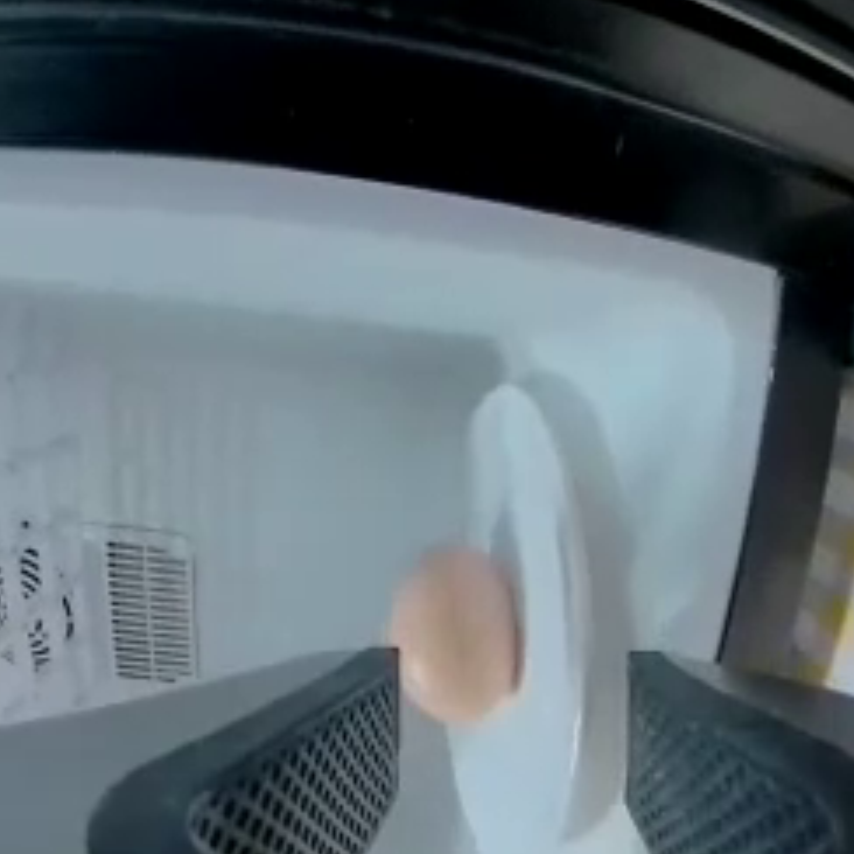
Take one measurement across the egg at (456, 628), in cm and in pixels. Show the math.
True size ≈ 5.5 cm
Edges: (456, 547), (456, 722)
Apparent size = 722 - 547 = 175 px
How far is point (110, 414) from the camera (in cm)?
24.5
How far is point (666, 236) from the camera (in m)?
0.08
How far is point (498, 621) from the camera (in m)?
0.15
